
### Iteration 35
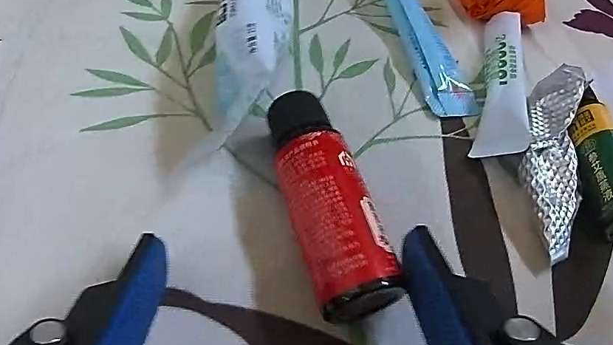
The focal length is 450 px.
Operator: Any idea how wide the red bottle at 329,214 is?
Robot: roughly 0.023 metres
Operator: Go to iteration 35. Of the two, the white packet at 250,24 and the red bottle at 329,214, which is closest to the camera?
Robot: The red bottle.

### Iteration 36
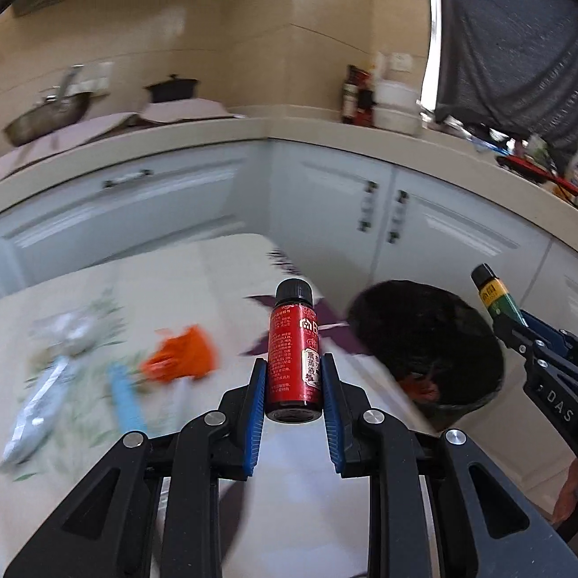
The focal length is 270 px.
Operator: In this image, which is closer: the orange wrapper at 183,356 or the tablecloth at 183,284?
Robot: It's the orange wrapper.
